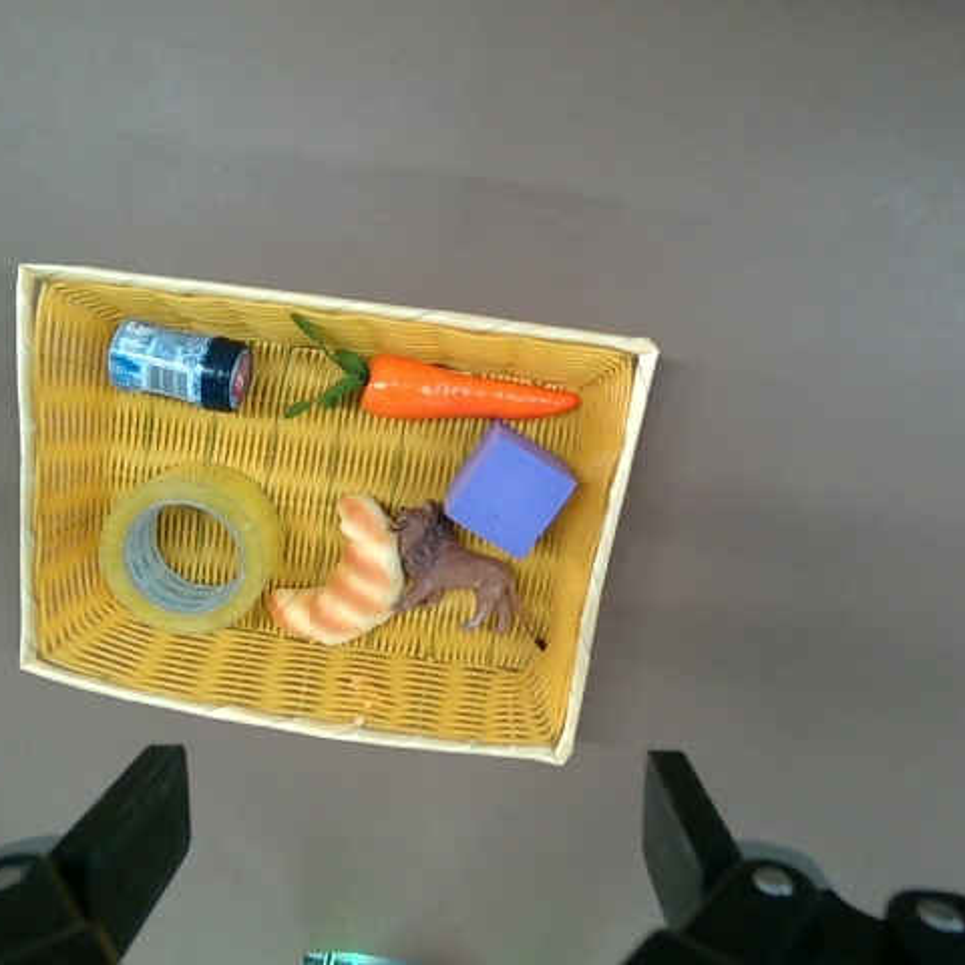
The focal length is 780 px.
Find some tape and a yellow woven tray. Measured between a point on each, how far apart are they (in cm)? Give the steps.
Tape: at (177, 604), depth ≈ 54.1 cm
Yellow woven tray: at (427, 684), depth ≈ 56.3 cm
Gap in the image plane ≈ 18.3 cm
Depth gap = 56.3 - 54.1 = 2.2 cm
Total distance = √(gap in the image plane² + depth gap²) = √(18.3² + 2.2²) = 18.4 cm
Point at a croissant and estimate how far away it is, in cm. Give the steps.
Pixel: (338, 612)
Edges: (305, 638), (391, 522)
Size in pixels = √((391 - 305)² + (638 - 522)²) = 144 px
Actual size ≈ 10.6 cm
Distance from the camera = focal length × actual size / size in pixels = 780 × 10.6 / 144 = 57.4 cm
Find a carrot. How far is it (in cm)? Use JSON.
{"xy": [401, 387], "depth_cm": 50.2}
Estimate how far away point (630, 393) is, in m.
0.478
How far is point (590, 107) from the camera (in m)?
0.495
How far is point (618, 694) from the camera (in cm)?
58.8
